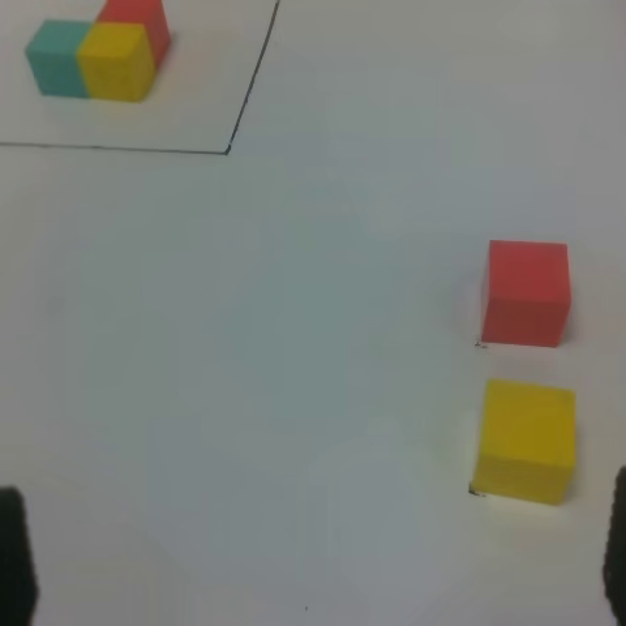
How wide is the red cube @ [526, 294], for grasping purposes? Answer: 41 mm, roughly.
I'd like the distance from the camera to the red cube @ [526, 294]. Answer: 405 mm.
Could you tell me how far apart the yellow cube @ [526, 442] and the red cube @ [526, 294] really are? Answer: Just about 86 mm.
